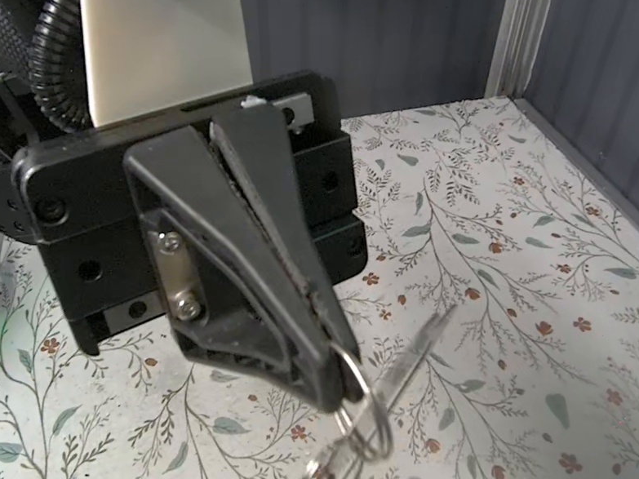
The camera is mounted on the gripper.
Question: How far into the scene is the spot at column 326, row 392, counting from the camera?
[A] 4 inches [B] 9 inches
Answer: [A] 4 inches

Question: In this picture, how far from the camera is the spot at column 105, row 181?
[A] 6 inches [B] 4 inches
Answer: [A] 6 inches

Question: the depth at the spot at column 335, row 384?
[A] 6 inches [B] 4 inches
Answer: [B] 4 inches

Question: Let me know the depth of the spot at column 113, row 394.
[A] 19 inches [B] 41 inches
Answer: [A] 19 inches

